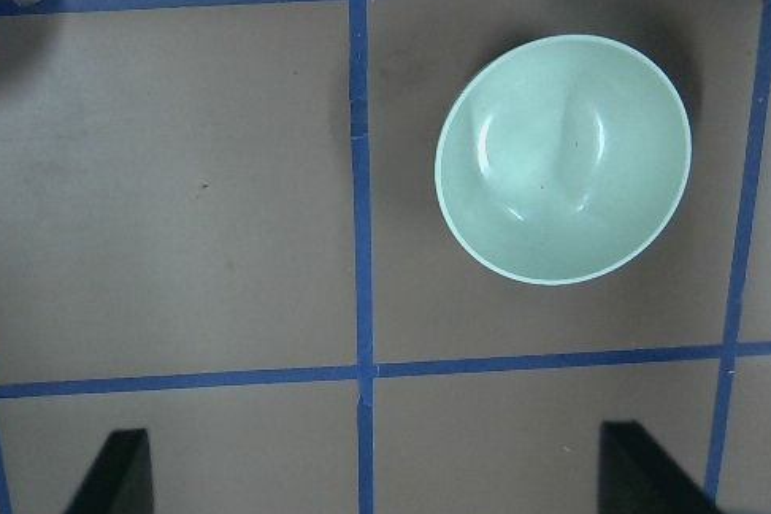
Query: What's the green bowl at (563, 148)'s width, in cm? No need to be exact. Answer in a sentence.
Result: Side to side, the width of the green bowl at (563, 148) is about 13 cm.
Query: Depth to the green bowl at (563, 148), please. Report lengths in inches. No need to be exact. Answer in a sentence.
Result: The green bowl at (563, 148) lies at roughly 17 in from the camera.
